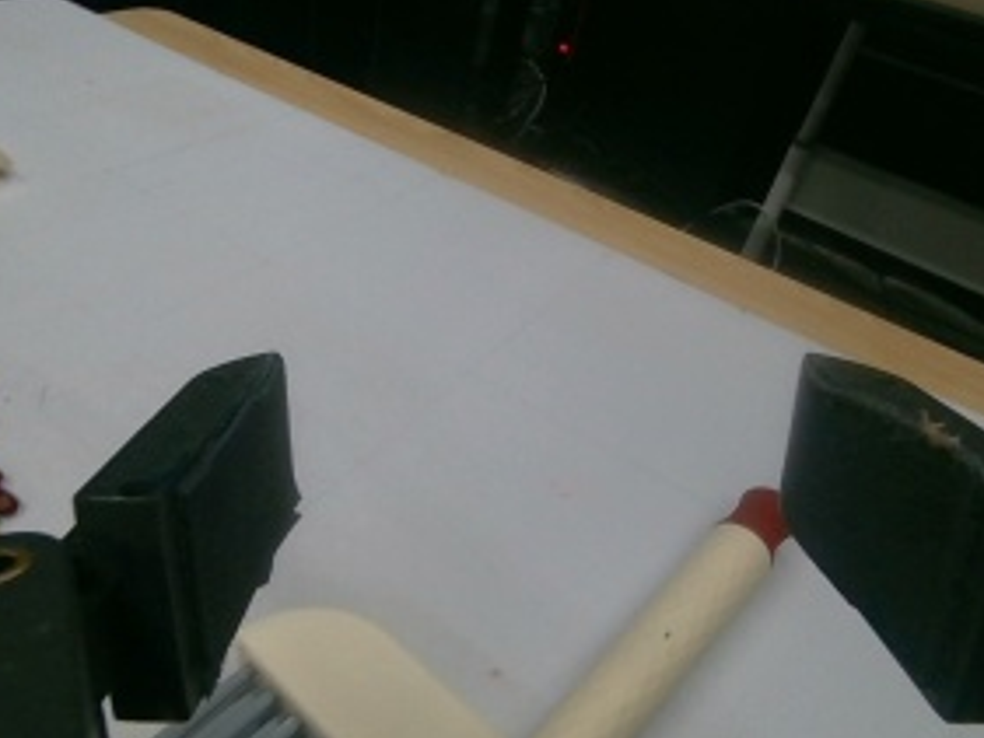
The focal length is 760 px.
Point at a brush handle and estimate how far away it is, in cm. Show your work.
Position in the image: (590, 729)
Endpoints: (637, 617), (692, 660)
Size in the image = √((692 - 637)² + (660 - 617)²) = 70 px
Physical size ≈ 2.1 cm
Depth = focal length × physical size / size in the image = 760 × 2.1 / 70 = 22.8 cm
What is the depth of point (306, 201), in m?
0.42
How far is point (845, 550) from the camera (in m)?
0.09
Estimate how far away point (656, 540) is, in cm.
27.7
